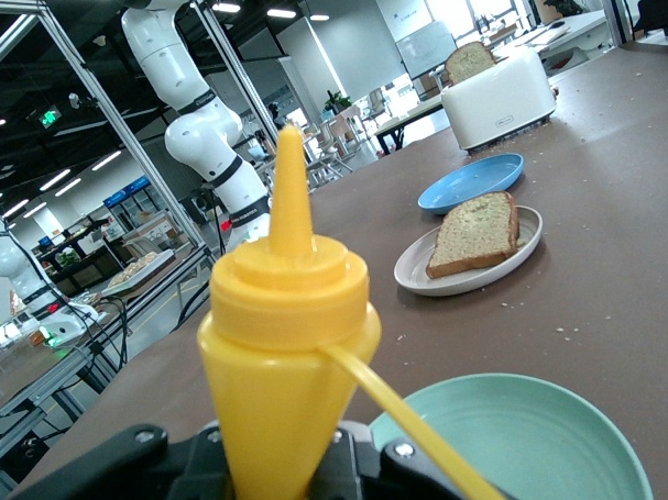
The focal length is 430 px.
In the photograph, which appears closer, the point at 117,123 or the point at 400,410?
the point at 400,410

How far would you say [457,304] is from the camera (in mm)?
490

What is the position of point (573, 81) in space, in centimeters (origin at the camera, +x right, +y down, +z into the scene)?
(67.3, -47.3, 118.6)

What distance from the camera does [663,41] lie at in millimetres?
1091

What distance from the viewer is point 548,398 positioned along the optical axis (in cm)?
29.2

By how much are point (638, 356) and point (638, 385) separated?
0.03m

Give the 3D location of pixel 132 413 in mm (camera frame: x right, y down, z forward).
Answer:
(-318, 259, 665)

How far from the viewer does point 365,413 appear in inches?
15.93

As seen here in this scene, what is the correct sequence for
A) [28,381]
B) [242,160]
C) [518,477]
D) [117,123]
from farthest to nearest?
[117,123] → [28,381] → [242,160] → [518,477]

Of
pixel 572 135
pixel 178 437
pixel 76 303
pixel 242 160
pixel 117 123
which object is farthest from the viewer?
pixel 117 123

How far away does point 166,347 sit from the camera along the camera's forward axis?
34.44 inches

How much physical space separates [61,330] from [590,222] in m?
1.62

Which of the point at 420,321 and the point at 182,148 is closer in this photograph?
the point at 420,321

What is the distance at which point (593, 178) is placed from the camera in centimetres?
60.2

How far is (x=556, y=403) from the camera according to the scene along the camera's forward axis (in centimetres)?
28.6

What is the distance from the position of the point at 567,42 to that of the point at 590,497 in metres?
2.75

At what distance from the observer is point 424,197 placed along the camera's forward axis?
83.5 cm

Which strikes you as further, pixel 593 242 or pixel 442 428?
pixel 593 242

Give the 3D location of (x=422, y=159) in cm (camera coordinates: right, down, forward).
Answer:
(25.9, -26.6, 125.5)

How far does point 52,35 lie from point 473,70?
5.490 ft

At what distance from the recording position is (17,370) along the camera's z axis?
151.7cm

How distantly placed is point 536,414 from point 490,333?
128 mm

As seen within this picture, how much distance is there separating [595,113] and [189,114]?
0.85m
